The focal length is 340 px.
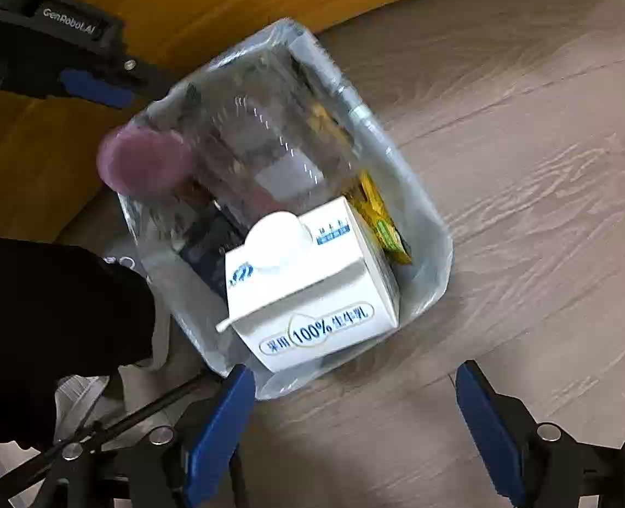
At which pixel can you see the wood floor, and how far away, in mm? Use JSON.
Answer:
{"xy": [578, 188], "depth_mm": 313}

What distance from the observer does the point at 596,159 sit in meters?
0.306

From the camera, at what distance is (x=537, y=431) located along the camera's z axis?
2.48 inches

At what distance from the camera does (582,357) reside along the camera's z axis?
30.5 centimetres

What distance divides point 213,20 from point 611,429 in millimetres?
714

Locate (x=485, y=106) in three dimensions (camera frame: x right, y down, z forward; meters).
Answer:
(0.200, -0.183, 0.336)

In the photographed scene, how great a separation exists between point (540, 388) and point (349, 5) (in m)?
0.526

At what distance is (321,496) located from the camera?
0.383 meters

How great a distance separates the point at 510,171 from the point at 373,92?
0.615 ft

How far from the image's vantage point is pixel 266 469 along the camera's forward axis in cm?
40.1

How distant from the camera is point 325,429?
0.382 metres

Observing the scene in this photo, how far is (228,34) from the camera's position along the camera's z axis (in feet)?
0.985

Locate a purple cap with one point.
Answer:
(145, 159)

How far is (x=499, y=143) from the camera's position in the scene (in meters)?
0.334

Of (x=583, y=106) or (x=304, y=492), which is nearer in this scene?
(x=583, y=106)

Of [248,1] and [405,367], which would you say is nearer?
[248,1]

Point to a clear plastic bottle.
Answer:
(261, 146)

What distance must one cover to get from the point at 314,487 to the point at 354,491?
0.056 metres

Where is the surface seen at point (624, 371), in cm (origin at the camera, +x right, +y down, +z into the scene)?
(42.0, 15.5, 28.6)

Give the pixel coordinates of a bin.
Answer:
(429,243)

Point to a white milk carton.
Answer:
(313, 292)
